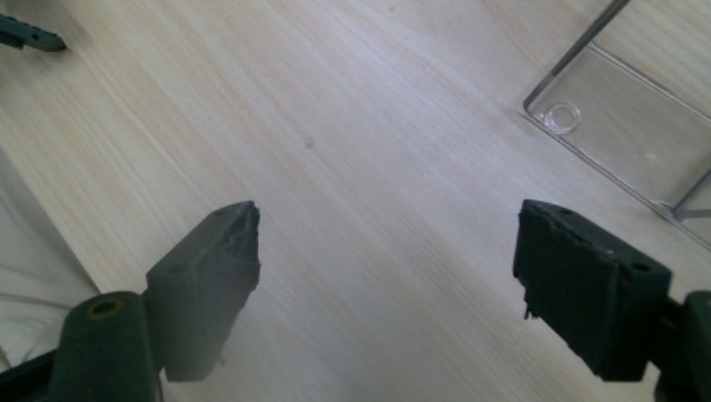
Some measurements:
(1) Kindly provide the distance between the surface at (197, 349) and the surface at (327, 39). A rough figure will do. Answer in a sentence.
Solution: The surface at (327, 39) lies at a distance from the surface at (197, 349) of about 18 cm.
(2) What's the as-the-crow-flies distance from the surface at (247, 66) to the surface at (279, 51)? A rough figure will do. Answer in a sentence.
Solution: In the real scene, the surface at (247, 66) and the surface at (279, 51) are separated by 2 cm, point to point.
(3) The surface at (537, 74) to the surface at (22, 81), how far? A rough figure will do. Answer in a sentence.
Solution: The actual distance between the surface at (537, 74) and the surface at (22, 81) is close to 32 cm.
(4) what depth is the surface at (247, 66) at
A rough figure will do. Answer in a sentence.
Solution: Looking through the camera, the surface at (247, 66) is about 21 cm away.
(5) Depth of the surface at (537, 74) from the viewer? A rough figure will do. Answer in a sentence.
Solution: Looking through the camera, the surface at (537, 74) is about 18 cm away.
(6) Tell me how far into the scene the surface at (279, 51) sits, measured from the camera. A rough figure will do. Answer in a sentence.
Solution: The depth of the surface at (279, 51) is 21 cm.
